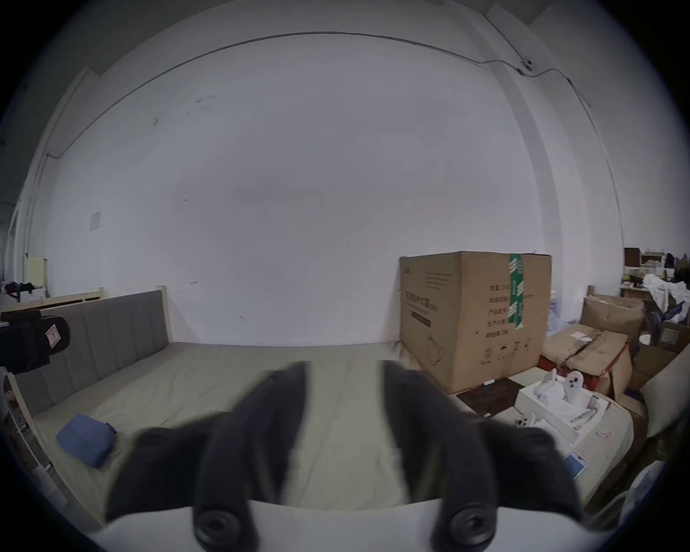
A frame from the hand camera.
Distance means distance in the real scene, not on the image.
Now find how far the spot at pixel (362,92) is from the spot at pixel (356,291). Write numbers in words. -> Fifty-four inches
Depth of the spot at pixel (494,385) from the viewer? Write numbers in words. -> Twenty-three inches
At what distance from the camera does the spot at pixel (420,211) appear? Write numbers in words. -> Forty-six inches
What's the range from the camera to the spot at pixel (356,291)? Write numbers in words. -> Forty-six inches
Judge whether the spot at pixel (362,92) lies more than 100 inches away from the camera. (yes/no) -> No
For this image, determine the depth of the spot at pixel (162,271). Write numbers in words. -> Forty-two inches
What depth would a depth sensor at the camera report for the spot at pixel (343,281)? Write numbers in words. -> Forty-six inches
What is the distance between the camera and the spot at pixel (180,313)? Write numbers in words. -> Forty-three inches
